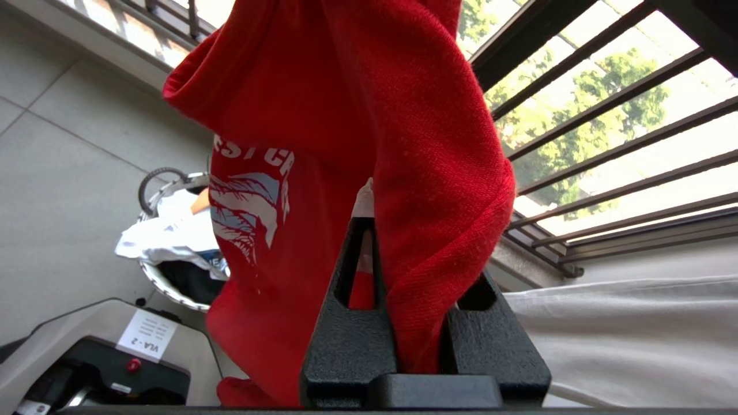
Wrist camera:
The 3D distance between the surface at (525, 189) and the surface at (505, 251) comes to 27.7 cm.
In camera coordinates, the surface at (525, 189) has a depth of 110.3 cm.
In camera coordinates, the surface at (505, 251) has a depth of 129.1 cm.
